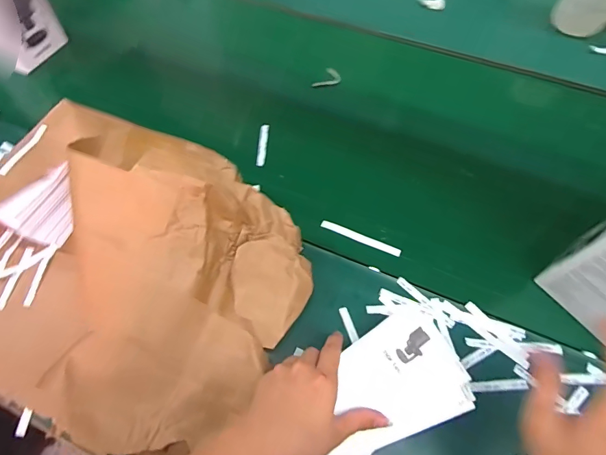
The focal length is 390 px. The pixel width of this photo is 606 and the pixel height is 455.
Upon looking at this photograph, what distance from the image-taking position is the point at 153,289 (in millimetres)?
446

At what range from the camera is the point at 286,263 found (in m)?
0.490

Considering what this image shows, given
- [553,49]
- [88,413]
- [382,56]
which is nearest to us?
[88,413]

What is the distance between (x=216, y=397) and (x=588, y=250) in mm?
466

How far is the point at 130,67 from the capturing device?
1391 mm

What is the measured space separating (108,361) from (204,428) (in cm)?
12.8

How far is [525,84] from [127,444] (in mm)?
1028

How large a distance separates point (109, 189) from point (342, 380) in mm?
333

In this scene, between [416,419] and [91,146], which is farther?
[91,146]

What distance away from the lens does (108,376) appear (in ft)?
1.391

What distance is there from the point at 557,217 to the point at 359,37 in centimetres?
68.4

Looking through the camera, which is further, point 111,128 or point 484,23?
point 484,23

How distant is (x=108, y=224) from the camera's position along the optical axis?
43.7 cm

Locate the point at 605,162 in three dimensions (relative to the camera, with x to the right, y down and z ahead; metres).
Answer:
(0.606, -0.132, 0.831)

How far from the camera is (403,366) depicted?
0.447 metres

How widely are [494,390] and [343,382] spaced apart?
200 millimetres

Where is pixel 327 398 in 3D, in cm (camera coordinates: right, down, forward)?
(2.2, 16.4, 39.0)

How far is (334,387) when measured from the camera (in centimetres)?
40.2

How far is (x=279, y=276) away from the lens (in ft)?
1.589

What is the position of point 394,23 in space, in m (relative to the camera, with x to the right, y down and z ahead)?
(0.247, -0.555, 1.062)

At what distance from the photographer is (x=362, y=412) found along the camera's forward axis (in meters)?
0.409

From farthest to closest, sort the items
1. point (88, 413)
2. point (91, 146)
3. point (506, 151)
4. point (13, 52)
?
point (506, 151) > point (13, 52) > point (91, 146) > point (88, 413)

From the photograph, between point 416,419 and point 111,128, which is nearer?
point 416,419
